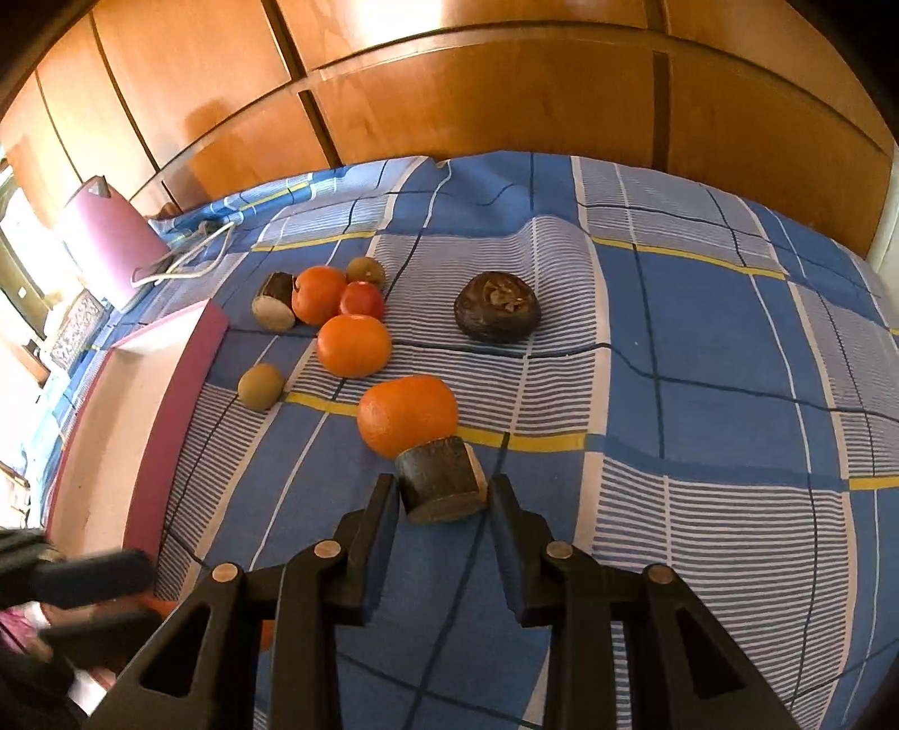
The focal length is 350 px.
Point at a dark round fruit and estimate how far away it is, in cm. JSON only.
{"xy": [498, 306], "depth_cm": 16.2}
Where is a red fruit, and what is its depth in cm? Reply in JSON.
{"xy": [363, 298], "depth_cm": 18.7}
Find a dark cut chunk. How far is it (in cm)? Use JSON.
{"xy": [441, 483], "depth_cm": 11.1}
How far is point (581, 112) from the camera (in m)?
0.237
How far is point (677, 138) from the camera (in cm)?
21.6
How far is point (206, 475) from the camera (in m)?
0.163
